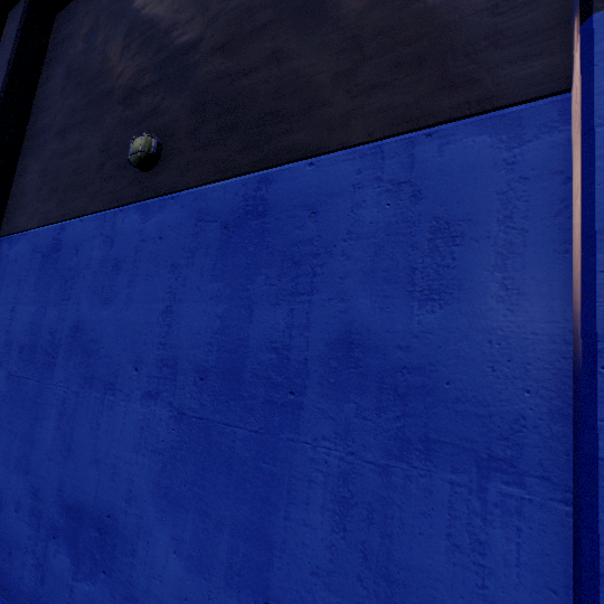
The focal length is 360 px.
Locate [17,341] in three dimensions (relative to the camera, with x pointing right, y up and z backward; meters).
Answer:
(-4.41, -0.64, -5.80)

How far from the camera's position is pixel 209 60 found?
453cm

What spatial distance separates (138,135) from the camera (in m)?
5.10

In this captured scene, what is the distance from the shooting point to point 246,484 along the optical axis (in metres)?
2.86

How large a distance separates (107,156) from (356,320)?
482cm

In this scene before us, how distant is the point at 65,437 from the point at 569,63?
599 cm

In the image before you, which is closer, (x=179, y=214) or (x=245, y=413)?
(x=245, y=413)

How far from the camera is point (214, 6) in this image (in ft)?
15.6

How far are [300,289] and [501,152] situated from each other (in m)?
1.73

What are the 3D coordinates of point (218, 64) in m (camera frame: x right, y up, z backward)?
(-0.96, 2.78, -4.41)

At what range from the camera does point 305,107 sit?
3.45 metres

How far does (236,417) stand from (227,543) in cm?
97

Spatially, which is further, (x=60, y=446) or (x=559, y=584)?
(x=60, y=446)

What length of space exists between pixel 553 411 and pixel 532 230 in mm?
1064

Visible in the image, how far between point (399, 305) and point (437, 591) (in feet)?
5.69

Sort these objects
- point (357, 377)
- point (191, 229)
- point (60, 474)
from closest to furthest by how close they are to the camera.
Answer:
point (357, 377) → point (191, 229) → point (60, 474)

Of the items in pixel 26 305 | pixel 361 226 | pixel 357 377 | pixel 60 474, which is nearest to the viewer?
pixel 357 377

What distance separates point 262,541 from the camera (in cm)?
266

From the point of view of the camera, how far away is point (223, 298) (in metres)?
3.49

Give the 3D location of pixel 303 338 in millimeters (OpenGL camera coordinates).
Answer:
(21, -300, -2875)

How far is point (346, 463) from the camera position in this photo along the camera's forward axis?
244 cm

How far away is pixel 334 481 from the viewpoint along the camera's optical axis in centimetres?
246

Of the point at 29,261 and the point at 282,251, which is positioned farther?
the point at 29,261
